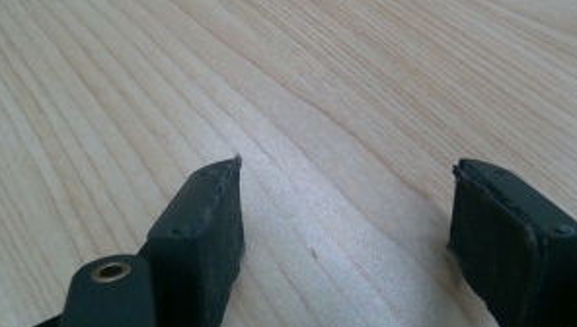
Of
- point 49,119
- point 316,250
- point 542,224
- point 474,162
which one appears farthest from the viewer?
point 49,119

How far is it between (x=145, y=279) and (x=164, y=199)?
0.187ft

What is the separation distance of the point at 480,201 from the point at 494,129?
55 millimetres

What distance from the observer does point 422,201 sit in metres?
0.112

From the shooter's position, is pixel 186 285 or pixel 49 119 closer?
pixel 186 285

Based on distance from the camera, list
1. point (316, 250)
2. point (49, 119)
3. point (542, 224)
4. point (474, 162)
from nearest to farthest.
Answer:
point (542, 224) < point (474, 162) < point (316, 250) < point (49, 119)

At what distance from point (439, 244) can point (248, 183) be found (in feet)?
0.174

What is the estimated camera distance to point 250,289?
0.103m

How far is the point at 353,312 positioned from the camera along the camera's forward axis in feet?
0.323

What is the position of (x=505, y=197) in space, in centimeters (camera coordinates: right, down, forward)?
(3.8, 0.6, 7.2)

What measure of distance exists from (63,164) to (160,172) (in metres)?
0.029

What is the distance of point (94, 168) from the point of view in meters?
0.123

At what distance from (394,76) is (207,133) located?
6.2cm

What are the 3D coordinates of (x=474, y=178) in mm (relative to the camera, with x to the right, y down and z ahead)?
(37, 3, 82)

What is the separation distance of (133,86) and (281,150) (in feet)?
0.178

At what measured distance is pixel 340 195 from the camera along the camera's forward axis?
11.4 centimetres

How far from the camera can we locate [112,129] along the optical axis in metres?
0.130

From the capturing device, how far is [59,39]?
0.152 m

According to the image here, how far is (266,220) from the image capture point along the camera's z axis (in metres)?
0.112

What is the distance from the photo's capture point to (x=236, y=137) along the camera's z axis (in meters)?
0.126

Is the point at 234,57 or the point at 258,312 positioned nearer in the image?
the point at 258,312

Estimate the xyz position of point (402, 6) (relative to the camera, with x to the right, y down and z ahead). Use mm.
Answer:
(42, -58, 153)

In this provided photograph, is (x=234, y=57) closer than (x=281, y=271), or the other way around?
(x=281, y=271)
